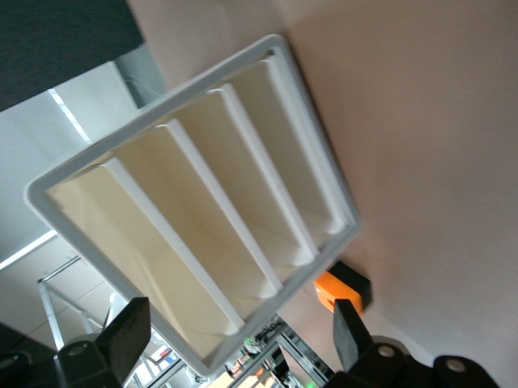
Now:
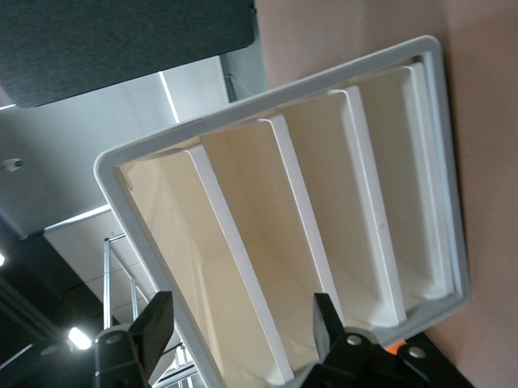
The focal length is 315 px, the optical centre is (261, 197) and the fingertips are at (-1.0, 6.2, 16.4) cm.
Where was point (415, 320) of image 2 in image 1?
[326, 251]
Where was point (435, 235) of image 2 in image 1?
[323, 183]
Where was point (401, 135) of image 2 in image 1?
[277, 112]
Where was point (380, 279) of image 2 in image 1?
[293, 228]
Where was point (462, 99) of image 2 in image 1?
[311, 76]
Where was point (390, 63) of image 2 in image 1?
[250, 60]
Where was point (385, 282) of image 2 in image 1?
[296, 229]
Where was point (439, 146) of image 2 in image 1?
[306, 115]
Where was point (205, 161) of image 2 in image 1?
[122, 171]
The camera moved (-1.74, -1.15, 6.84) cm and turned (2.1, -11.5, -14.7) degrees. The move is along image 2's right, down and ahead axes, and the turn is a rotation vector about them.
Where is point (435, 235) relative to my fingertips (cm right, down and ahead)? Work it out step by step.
Match in image 1: (323, 183)
Lens distortion: small
Corrected for the turn = (323, 183) rotated by (-2.1, 11.5, 14.7) degrees = (392, 220)
Parallax in x = 392 - 435 = -43 px
Pixels from centre = 392 - 261 = 131 px
Depth = (focal length * move right - pixels from centre * move ahead) / parallax = (315 * (-1.74) - 131 * 6.84) / (-43) = (-548.1 - 896.04) / (-43) = -1444.14 / (-43) = 33.6 cm
Right of the camera = (x - centre x) * depth / focal length = (435 - 261) * 33.6 / 315 = 18.6 cm
Down from the camera = (y - centre y) * depth / focal length = (235 - 197) * 33.6 / 315 = 4.1 cm
From the fingertips = (right, down, depth) - fingertips = (18.6, 4.1, 33.6) - (-1.0, 6.2, 16.4) = (19.6, -2.1, 17.2) cm
Between the fingers? no
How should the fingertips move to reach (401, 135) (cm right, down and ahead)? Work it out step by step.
Match in image 1: (277, 112)
Lens distortion: small
Corrected for the turn = (277, 112) rotated by (-2.1, 11.5, 14.7) degrees = (361, 136)
Parallax in x = 361 - 401 = -40 px
Pixels from centre = 361 - 261 = 100 px
Depth = (focal length * move right - pixels from centre * move ahead) / parallax = (315 * (-1.74) - 100 * 6.84) / (-40) = (-548.1 - 684) / (-40) = -1232.1 / (-40) = 30.8 cm
Right of the camera = (x - centre x) * depth / focal length = (401 - 261) * 30.8 / 315 = 13.7 cm
Down from the camera = (y - centre y) * depth / focal length = (135 - 197) * 30.8 / 315 = -6.1 cm
From the fingertips = (right, down, depth) - fingertips = (13.7, -6.1, 30.8) - (-1.0, 6.2, 16.4) = (14.7, -12.3, 14.4) cm
Between the fingers? no
